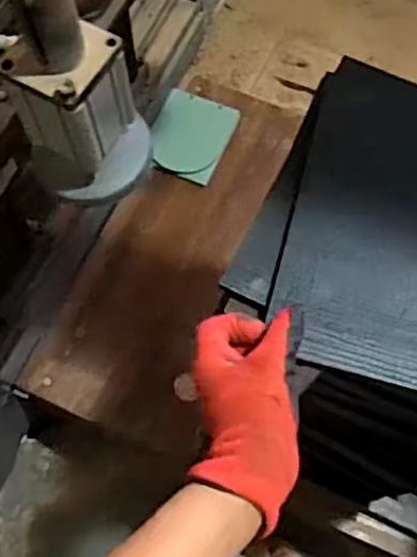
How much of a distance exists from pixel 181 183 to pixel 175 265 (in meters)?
0.167

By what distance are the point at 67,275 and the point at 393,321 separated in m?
0.794

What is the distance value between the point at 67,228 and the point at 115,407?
12.82 inches

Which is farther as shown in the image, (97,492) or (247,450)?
(97,492)

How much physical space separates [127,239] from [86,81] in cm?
87.0

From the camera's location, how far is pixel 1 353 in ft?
3.661

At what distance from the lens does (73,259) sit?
4.035 feet

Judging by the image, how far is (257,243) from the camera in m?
0.585

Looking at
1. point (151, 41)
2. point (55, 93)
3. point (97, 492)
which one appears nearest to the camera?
point (55, 93)

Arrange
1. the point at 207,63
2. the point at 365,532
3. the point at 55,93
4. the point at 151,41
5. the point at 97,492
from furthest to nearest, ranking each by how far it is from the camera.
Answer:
the point at 207,63 > the point at 97,492 > the point at 151,41 > the point at 365,532 > the point at 55,93

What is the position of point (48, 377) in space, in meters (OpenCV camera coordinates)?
(-0.269, 0.165, 1.184)

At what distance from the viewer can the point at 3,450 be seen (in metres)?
1.287

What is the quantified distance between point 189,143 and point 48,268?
15.01 inches

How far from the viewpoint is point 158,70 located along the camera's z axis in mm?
1246

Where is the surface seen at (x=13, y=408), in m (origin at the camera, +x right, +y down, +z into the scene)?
(-0.348, 0.231, 1.262)

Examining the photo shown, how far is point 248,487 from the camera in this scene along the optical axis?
44.5 centimetres

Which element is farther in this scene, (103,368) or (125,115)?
(103,368)

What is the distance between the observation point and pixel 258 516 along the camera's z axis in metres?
0.448

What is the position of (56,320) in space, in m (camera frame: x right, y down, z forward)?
(-0.262, 0.072, 1.209)

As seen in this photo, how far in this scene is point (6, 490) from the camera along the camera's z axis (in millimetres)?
1404

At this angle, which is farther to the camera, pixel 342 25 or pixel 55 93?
pixel 342 25

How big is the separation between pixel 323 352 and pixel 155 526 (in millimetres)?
180

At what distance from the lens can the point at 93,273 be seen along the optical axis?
1283mm
